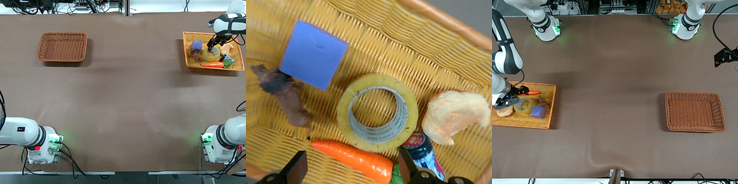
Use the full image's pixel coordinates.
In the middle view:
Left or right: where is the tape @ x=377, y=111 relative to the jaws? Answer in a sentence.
Horizontally, the tape @ x=377, y=111 is offset from the gripper to the right.
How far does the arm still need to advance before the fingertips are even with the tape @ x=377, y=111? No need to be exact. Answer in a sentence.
The approach-axis offset between the TCP and the tape @ x=377, y=111 is 0.09 meters.
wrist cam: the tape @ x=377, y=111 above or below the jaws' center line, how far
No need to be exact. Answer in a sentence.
In the gripper's frame, the tape @ x=377, y=111 sits relative to its pointing line, up or down, at 0.02 meters up.
